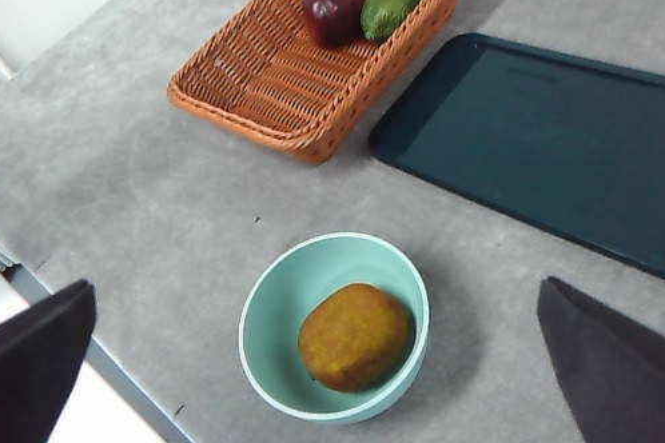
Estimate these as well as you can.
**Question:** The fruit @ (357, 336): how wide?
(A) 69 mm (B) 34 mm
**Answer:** A

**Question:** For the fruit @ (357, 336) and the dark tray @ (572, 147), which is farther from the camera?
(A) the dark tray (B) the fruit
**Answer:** A

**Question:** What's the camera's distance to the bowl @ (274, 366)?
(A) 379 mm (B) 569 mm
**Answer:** A

